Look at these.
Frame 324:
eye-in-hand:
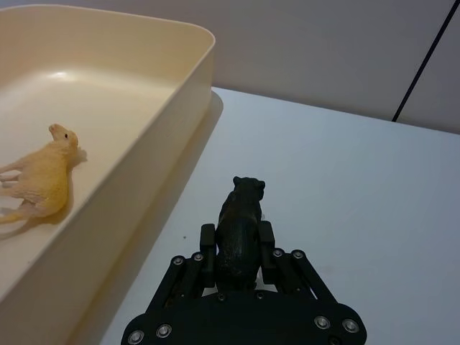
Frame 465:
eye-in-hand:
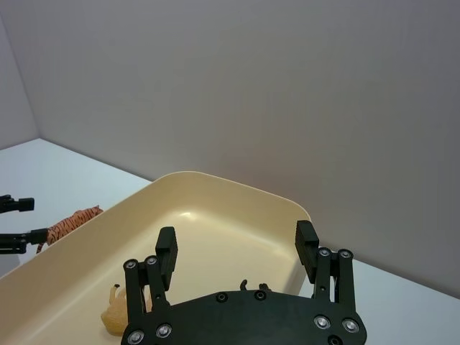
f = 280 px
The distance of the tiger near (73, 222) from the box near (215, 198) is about 21.2 cm.
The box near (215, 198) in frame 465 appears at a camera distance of 46.3 cm.
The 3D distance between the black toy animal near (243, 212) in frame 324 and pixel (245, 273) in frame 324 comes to 3.6 cm.
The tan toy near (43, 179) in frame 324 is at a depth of 20.5 cm.
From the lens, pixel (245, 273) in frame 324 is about 14.6 cm away.
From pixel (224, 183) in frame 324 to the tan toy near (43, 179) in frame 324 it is 13.7 cm.
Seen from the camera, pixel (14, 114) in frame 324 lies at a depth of 30.3 cm.
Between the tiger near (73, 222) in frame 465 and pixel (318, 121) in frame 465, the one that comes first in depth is pixel (318, 121) in frame 465.
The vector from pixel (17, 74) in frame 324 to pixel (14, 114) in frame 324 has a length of 5.9 cm.
